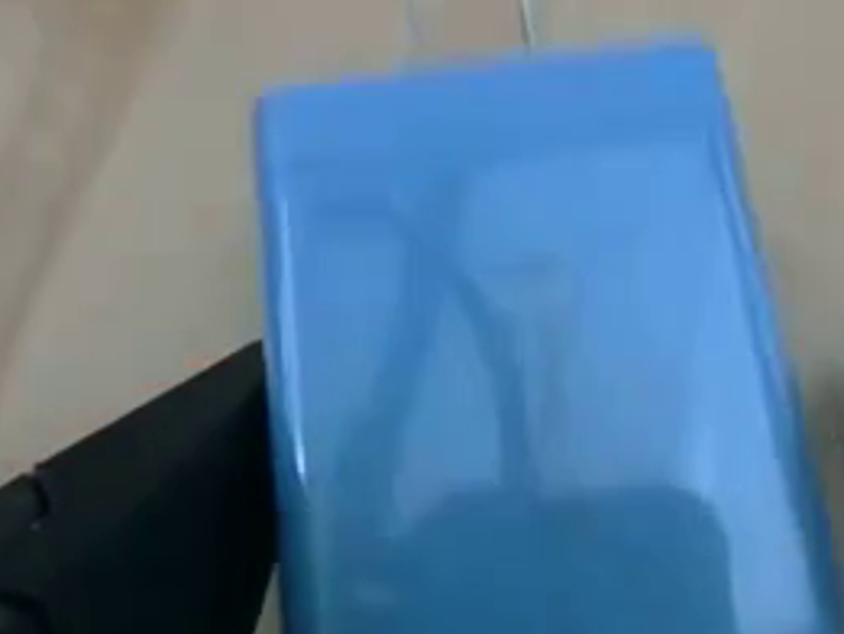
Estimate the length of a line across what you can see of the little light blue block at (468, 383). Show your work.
True span ≈ 4.2 cm
Opposite edges: (273, 411), (776, 339)
Span in pixels = sqrt((776 - 273)^2 + (411 - 339)^2) = 508 px
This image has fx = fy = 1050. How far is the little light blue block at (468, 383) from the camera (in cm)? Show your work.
Distance = focal length * true span / span in pixels = 1050 * 4.2 / 508 = 8.7 cm
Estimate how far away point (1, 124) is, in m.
0.13
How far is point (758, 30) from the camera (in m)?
0.13
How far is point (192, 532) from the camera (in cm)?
7.9
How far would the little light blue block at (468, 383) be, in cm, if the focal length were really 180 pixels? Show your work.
Distance = focal length * true span / span in pixels = 180 * 4.2 / 508 = 1.5 cm
